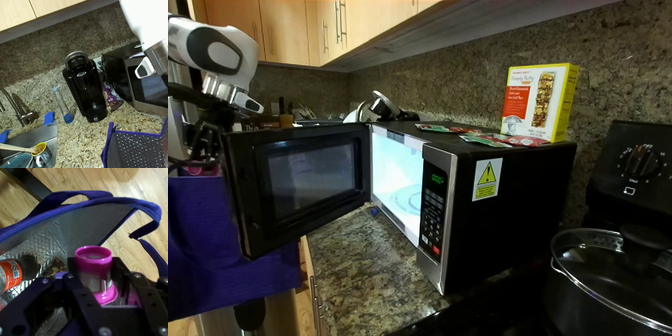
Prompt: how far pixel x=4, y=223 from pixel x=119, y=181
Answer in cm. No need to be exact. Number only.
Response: 82

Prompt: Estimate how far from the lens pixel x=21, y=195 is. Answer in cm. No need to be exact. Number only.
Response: 107

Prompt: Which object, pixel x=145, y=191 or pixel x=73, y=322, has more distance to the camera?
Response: pixel x=145, y=191

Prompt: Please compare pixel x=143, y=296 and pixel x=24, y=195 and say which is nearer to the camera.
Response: pixel x=143, y=296

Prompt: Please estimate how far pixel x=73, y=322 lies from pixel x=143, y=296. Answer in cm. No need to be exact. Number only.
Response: 4

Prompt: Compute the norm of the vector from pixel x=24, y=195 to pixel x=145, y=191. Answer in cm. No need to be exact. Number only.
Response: 84

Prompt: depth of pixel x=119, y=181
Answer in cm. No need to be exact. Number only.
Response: 120

